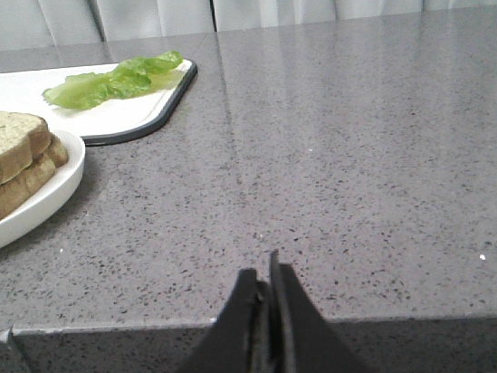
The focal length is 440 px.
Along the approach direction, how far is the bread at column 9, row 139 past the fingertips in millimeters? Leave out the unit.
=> 197
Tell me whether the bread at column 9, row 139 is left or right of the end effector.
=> left
